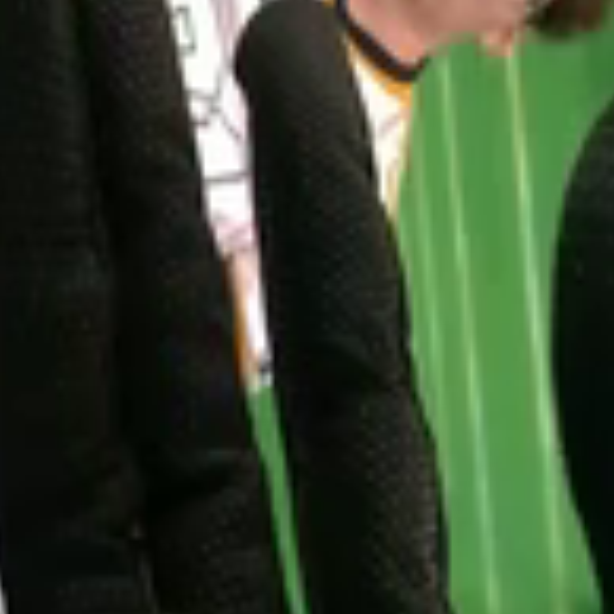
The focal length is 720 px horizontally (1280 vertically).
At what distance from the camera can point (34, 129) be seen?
0.09 metres

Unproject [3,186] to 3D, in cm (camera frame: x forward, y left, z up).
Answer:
(8.7, 3.9, 0.9)

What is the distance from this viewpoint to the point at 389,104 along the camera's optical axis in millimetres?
950

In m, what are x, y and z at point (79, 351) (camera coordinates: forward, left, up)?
(0.089, 0.030, -0.003)

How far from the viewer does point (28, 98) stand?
8.9cm

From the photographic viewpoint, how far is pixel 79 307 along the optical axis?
3.51 inches

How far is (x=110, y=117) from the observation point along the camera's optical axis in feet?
0.32

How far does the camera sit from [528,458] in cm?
131.5

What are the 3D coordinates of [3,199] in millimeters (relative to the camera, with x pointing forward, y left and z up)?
(87, 39, 8)

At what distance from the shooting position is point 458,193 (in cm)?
128.8

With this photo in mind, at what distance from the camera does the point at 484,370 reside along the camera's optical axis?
4.282 feet

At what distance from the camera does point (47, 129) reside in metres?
0.09
